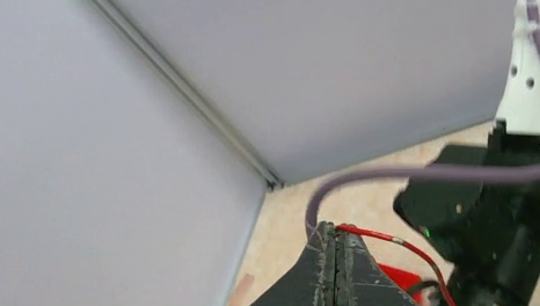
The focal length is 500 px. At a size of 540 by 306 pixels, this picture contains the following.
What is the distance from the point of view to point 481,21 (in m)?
0.786

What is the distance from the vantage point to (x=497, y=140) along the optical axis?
13.99 inches

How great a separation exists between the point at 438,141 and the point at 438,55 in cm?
15.5

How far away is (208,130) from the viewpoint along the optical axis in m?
1.101

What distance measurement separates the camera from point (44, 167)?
0.813m

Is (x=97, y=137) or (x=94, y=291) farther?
(x=97, y=137)

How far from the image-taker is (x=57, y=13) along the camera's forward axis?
3.007 ft

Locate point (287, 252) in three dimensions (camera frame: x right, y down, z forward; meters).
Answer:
(0.004, 0.023, 0.117)

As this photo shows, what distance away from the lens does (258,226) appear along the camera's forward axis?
106.4cm

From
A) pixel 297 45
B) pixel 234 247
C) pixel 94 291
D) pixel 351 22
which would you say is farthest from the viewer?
pixel 234 247

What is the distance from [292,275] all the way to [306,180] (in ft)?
3.234

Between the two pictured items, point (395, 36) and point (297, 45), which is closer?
point (395, 36)

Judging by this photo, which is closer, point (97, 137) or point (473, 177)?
point (473, 177)

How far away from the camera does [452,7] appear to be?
0.785 meters

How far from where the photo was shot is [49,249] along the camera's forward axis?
2.546ft

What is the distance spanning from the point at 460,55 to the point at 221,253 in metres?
0.593

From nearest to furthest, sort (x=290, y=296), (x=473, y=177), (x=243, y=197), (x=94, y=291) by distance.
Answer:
(x=290, y=296) < (x=473, y=177) < (x=94, y=291) < (x=243, y=197)

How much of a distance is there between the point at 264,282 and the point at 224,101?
99.2cm

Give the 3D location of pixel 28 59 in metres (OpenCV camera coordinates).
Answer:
(-0.376, -0.146, 0.848)

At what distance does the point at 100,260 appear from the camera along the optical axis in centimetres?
82.9

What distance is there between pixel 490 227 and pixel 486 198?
0.074ft

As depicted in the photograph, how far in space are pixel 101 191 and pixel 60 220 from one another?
0.086 meters

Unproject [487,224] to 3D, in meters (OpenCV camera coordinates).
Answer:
(0.132, 0.043, 0.288)
